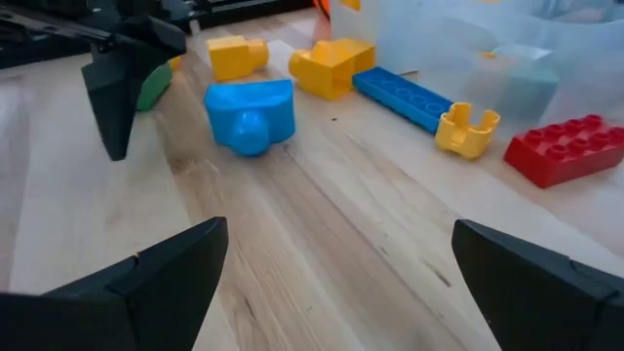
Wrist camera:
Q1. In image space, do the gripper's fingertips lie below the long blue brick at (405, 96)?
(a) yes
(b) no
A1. a

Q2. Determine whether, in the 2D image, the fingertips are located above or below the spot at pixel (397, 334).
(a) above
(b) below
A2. a

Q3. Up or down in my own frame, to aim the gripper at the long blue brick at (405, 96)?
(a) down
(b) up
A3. b

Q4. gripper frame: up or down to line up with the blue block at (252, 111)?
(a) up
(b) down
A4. a

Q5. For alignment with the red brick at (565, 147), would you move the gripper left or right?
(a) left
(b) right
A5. b

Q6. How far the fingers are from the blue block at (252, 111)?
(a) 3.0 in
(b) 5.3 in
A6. b

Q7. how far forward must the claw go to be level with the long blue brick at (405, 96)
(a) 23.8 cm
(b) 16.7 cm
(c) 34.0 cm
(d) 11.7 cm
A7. b

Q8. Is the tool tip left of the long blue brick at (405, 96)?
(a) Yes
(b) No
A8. a

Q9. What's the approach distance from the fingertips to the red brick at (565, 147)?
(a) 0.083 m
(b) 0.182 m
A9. a

